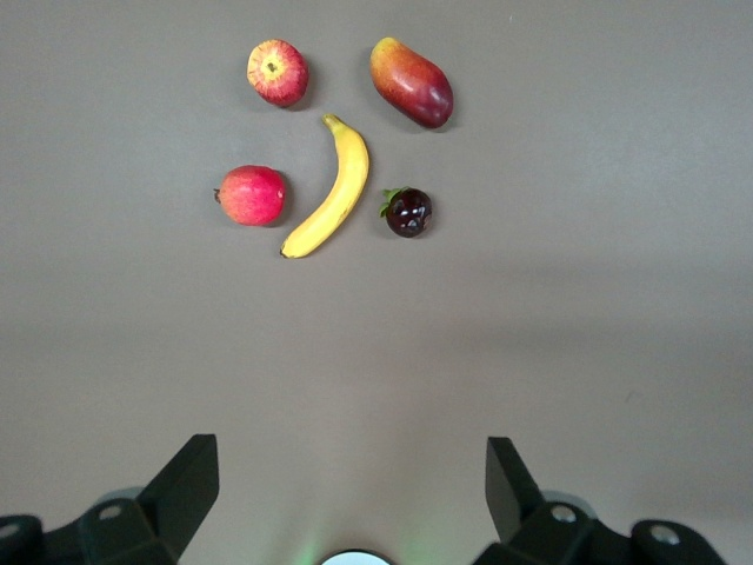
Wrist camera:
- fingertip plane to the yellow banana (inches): 16.6
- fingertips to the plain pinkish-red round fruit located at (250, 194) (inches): left 5.7, up 5.5 and forward 15.5
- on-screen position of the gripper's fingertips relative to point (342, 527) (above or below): above
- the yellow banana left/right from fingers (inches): left 1.9
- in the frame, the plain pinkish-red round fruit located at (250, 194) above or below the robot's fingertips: above
